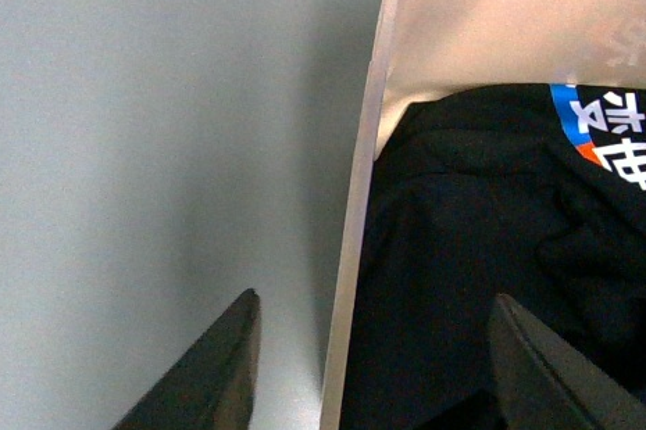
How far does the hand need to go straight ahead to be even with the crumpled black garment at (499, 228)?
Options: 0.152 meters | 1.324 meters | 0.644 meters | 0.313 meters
0.152 meters

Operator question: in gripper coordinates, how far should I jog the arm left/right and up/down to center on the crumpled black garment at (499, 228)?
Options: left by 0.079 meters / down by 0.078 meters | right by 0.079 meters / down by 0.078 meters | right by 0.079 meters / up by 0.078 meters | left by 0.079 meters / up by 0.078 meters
right by 0.079 meters / down by 0.078 meters

